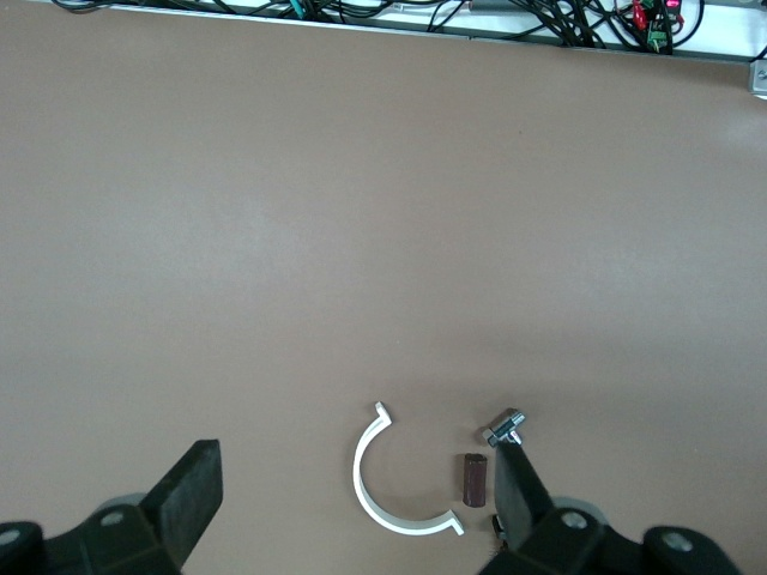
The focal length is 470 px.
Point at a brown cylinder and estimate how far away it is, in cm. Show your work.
Pixel: (475, 461)
Endpoints: (474, 507), (475, 454)
Size in the image = sqrt((475 - 474)^2 + (507 - 454)^2) = 53 px
Actual size: about 6.7 cm
Depth = focal length * actual size / size in the image = 470 * 6.7 / 53 = 59.4 cm
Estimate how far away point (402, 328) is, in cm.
61.4
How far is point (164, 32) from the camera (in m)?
0.60
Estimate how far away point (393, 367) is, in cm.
61.4
